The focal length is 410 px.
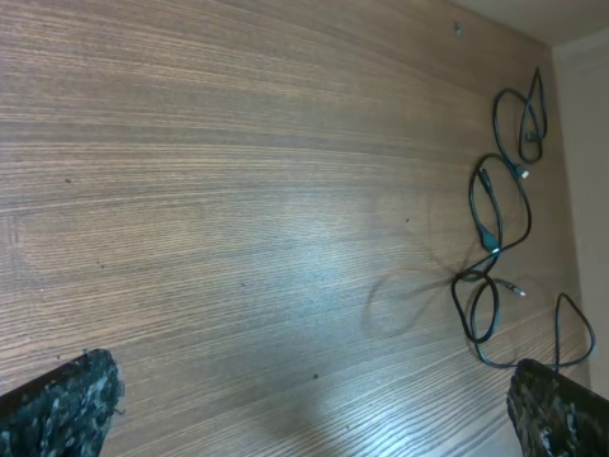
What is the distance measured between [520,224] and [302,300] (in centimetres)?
46.7

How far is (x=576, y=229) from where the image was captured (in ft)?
2.655

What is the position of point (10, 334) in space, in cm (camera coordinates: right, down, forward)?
(-19.2, 6.9, 27.4)

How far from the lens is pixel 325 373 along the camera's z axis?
421mm

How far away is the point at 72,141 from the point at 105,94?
0.149 feet

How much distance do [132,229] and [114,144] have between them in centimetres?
6.7

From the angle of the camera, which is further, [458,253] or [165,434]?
[458,253]

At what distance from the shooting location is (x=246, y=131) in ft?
1.275

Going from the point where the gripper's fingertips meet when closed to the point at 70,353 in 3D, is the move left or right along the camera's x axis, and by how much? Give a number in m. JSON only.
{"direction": "left", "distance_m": 0.166}

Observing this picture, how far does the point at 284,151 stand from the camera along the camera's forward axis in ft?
1.353

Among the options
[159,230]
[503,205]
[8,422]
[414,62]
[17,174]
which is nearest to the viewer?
[8,422]

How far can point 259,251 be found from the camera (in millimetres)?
387

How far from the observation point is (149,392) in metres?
0.320

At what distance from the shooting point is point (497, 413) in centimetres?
60.5

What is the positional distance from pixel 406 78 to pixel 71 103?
39.6 centimetres

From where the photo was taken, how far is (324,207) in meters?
0.437

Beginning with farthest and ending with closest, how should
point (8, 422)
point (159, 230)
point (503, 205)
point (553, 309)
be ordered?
point (553, 309) > point (503, 205) > point (159, 230) > point (8, 422)

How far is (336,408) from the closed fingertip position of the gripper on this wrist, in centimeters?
36.6

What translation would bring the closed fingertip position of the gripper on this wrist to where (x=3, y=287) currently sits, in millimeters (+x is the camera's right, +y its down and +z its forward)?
(-199, 5, 178)

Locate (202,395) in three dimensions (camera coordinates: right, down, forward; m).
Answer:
(-0.085, 0.139, 0.344)

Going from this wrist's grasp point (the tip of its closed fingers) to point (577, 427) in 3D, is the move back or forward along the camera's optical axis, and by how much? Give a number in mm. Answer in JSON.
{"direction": "back", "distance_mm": 25}

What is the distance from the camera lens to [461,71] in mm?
614

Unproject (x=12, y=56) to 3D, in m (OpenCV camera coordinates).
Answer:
(-0.200, -0.118, 0.286)

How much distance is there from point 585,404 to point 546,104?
0.870 metres

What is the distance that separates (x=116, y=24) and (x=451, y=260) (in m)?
0.469

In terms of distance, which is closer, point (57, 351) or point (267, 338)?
point (57, 351)

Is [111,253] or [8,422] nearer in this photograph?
[8,422]
